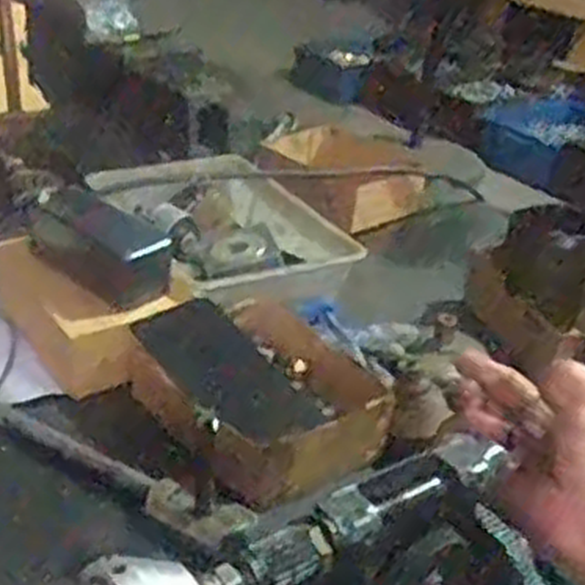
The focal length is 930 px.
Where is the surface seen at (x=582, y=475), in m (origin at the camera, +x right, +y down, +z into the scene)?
(0.141, 0.090, 0.475)

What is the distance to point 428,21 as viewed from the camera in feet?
3.492

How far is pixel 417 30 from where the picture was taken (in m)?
1.099

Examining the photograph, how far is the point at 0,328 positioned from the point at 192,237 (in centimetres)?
19.1

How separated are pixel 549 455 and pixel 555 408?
2.5 cm

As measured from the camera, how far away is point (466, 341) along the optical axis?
0.784 meters

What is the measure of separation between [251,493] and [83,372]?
16.8cm

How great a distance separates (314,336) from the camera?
0.740m

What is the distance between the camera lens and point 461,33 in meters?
1.021

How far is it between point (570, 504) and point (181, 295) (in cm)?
38.6

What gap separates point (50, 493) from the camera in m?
0.627

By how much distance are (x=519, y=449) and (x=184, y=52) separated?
772 mm

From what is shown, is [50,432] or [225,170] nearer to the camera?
[50,432]

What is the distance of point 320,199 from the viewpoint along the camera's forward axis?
1024 millimetres

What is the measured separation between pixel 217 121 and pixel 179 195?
207 mm

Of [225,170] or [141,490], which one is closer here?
[141,490]

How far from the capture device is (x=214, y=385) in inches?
28.51

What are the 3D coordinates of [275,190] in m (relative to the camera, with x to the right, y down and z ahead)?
(-0.018, -0.101, 0.930)

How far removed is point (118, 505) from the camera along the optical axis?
607mm

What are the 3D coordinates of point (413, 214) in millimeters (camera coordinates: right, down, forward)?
(130, -85, 1040)
